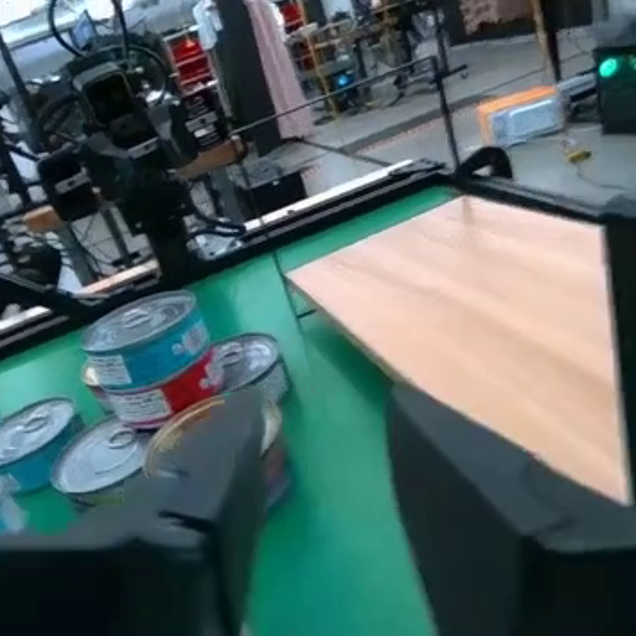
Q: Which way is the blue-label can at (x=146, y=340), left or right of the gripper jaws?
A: left
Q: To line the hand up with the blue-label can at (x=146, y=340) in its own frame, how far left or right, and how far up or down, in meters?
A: 0.087 to the left, 0.093 down
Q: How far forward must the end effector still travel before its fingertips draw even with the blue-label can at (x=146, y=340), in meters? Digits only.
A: 0.245
